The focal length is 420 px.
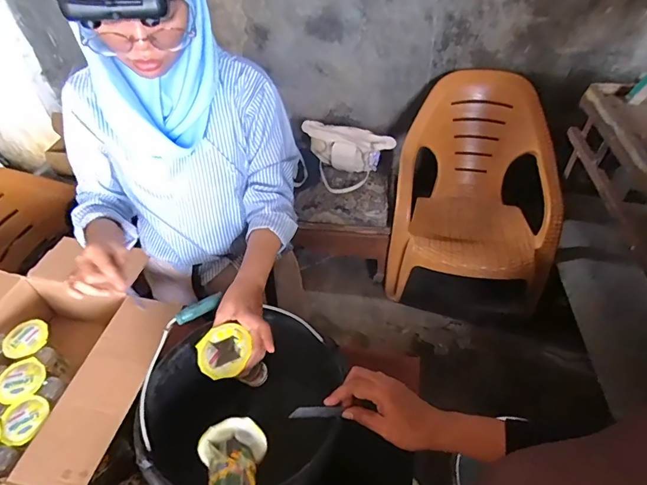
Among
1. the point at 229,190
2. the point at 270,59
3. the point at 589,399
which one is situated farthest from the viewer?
the point at 270,59

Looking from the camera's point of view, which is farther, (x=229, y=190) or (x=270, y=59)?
(x=270, y=59)

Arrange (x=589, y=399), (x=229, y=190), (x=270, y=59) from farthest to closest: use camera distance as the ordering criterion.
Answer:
(x=270, y=59) > (x=589, y=399) > (x=229, y=190)

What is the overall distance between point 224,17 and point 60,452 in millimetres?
1557

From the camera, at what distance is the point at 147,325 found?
2.493ft

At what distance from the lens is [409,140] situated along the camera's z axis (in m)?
1.681

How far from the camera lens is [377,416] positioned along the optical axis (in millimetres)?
508

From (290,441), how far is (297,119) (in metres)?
1.551

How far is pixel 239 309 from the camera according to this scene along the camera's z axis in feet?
1.892

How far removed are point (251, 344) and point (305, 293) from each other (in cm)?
112.7

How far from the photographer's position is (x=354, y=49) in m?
1.692

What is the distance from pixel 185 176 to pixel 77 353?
484 millimetres

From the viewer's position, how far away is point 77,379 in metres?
0.704

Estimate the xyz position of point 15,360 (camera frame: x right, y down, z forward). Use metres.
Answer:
(-0.540, 0.206, 0.738)

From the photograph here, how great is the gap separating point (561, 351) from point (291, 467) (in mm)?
1346

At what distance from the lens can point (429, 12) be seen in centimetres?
156.3

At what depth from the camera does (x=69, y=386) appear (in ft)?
2.292

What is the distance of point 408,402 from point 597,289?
1246 millimetres

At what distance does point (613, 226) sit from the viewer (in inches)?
59.93

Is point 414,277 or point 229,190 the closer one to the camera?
point 229,190

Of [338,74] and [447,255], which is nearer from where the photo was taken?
[447,255]

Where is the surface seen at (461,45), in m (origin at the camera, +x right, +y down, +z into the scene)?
(0.540, -0.774, 1.653)

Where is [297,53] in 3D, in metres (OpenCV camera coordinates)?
(-0.105, -0.773, 1.723)
